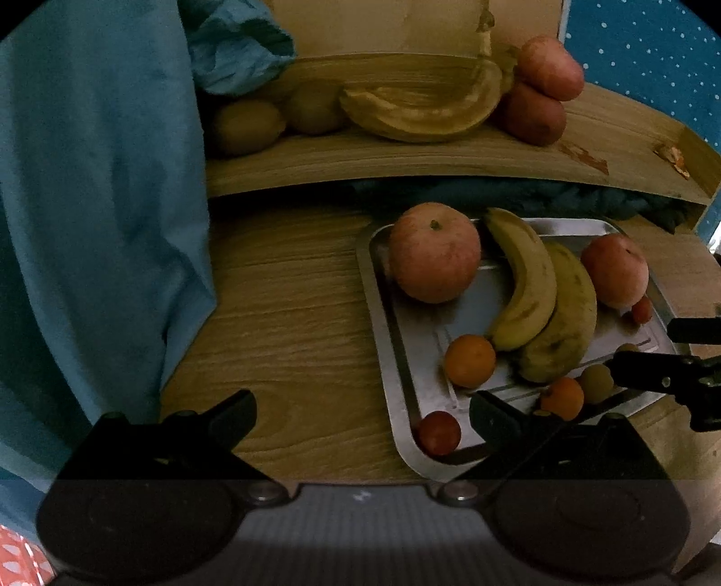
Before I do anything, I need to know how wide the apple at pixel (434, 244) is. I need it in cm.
6.2 cm
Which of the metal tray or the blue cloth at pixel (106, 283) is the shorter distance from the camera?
the blue cloth
